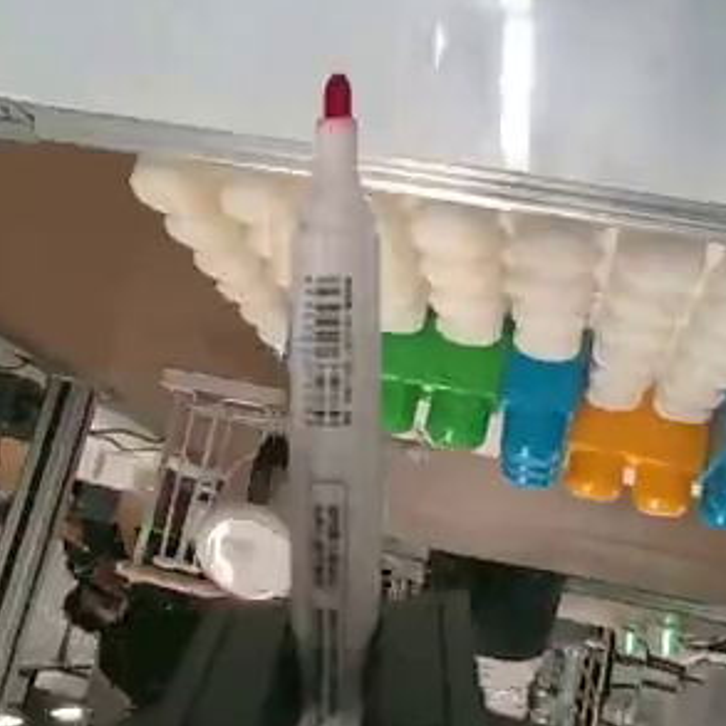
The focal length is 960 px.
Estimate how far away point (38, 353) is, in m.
0.883
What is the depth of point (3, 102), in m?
0.294
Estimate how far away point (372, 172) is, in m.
0.280
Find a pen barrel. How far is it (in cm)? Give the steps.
Location: (320, 481)
Edge pixels: (288, 499), (385, 500)
Size in pixels = √((385 − 288)² + (500 − 499)²) = 97 px
Physical size ≈ 1.3 cm
Distance = focal length × physical size ÷ size in pixels = 960 × 1.3 ÷ 97 = 12.9 cm
